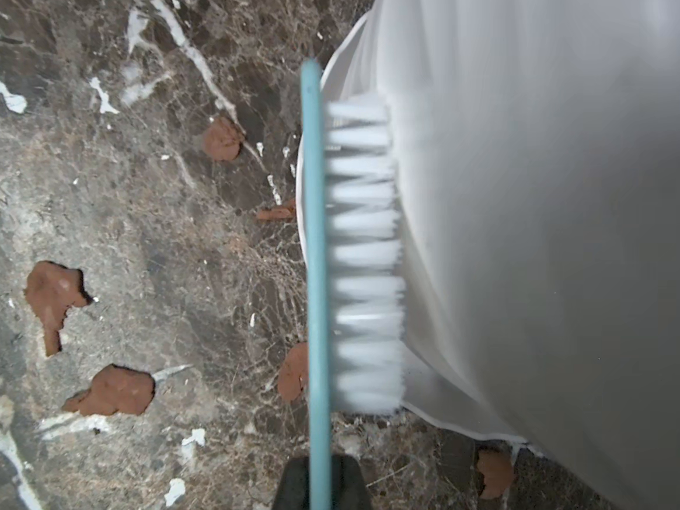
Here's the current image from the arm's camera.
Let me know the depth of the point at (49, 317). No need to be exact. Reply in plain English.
Seen from the camera, the point at (49, 317) lies at a depth of 7 inches.
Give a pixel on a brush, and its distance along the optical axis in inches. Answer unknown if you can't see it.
(317, 251), 3 inches
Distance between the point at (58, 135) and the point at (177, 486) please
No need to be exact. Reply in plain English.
The point at (58, 135) and the point at (177, 486) are 7 inches apart.
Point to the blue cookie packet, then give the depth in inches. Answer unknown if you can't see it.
unknown
